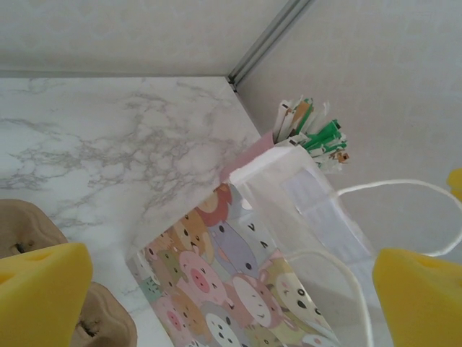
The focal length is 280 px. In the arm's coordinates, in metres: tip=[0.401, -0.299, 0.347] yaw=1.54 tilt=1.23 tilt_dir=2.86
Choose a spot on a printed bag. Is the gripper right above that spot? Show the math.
Printed bag: pixel (219, 285)
Spot straight below the gripper: (65, 340)
Error right in the image ~ 0.090 m
Error up in the image ~ 0.038 m
Image right, in the arm's axes = (cos(yaw), sin(yaw)) = (cos(1.54), sin(1.54)) = (0.031, 1.000)
Image up, in the arm's axes = (-sin(yaw), cos(yaw)) = (-1.000, 0.031)
Move = error right * image right + error up * image up = 0.090 * (0.031, 1.000) + 0.038 * (-1.000, 0.031) = (-0.035, 0.091) m
Goal = tip + move = (0.401, -0.299) + (-0.035, 0.091) = (0.366, -0.208) m
Distance to move = sqrt((-0.035)**2 + 0.091**2) = 0.097 m
Lined up (within 0.02 m)? 0.097 >= 0.02, so no
